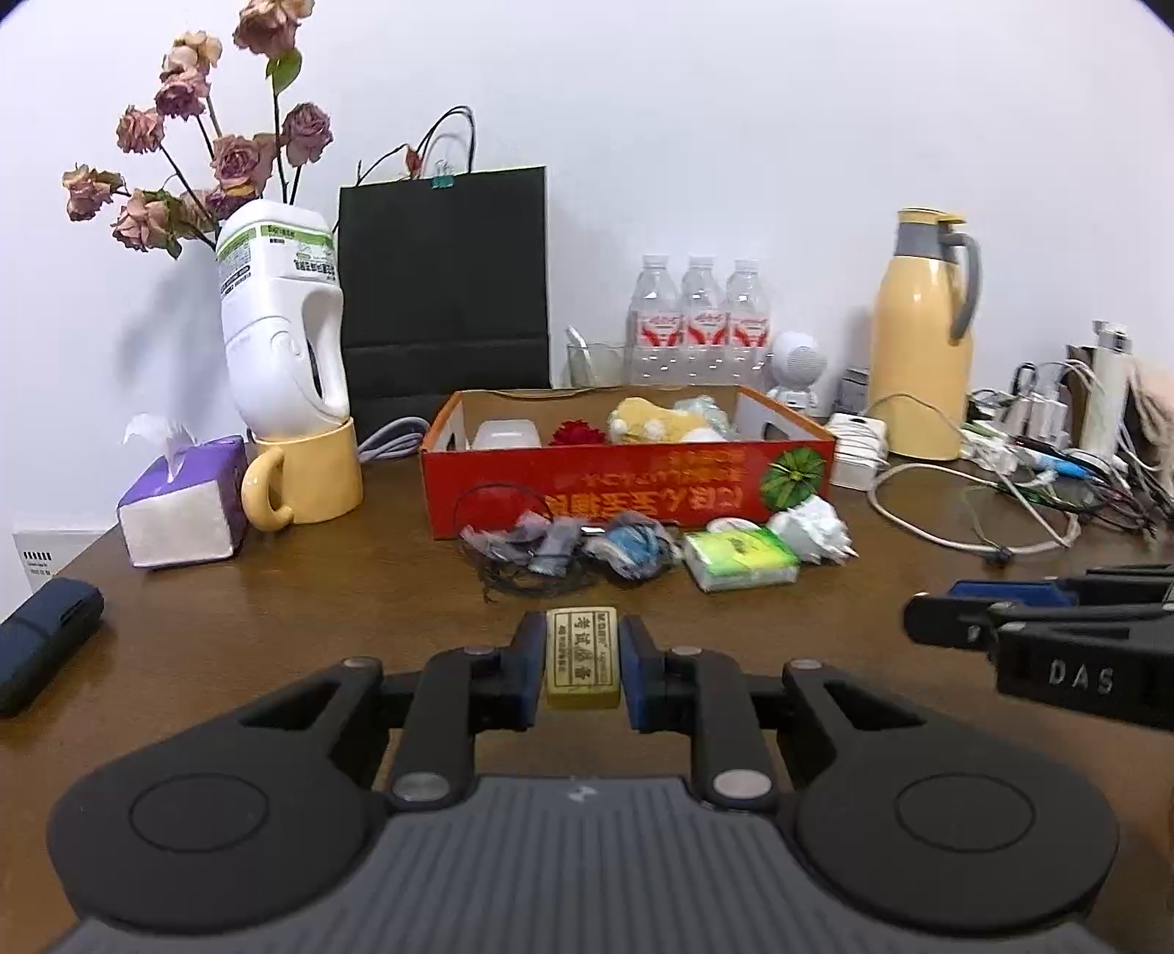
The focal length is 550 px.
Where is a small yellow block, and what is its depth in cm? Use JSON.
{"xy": [580, 634], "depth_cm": 13.3}
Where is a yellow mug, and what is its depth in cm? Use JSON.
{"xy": [312, 478], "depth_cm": 42.1}
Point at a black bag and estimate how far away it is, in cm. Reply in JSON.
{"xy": [442, 273], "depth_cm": 57.0}
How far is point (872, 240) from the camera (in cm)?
68.6
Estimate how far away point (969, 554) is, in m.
0.36
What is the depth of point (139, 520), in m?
0.32
